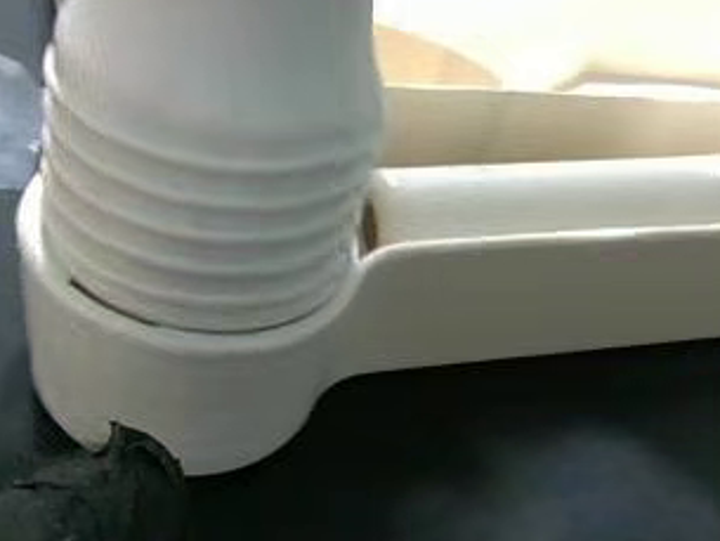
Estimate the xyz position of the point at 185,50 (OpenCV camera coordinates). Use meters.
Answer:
(-0.022, -0.027, 0.126)

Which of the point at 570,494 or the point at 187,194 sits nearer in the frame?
the point at 187,194

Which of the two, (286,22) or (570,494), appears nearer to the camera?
(286,22)

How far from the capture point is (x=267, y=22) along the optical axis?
0.125m

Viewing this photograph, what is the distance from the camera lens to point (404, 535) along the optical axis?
0.558ft

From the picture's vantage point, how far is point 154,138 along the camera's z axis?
12.9 cm

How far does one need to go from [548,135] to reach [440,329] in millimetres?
62

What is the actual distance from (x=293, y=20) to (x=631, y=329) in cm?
11.9

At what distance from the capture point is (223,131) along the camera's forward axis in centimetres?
12.9

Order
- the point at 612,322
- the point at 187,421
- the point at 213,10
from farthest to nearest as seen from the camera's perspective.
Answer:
the point at 612,322 → the point at 187,421 → the point at 213,10

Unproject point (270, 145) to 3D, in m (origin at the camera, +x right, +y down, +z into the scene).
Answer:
(-0.012, -0.016, 0.131)

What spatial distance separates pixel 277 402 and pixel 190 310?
0.027 meters

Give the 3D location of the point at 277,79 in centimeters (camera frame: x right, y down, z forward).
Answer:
(-1.1, -2.5, 12.9)

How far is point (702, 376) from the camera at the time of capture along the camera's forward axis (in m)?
0.220

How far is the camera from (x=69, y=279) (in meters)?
0.151

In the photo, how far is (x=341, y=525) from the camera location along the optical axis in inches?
6.65

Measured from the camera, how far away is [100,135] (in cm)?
13.3

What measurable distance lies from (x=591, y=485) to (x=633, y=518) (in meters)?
0.011

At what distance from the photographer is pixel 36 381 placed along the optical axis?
17.4 cm

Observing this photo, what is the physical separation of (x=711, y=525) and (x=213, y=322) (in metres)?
0.111

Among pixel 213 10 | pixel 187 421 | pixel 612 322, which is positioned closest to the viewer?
pixel 213 10

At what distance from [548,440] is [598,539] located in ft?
0.081
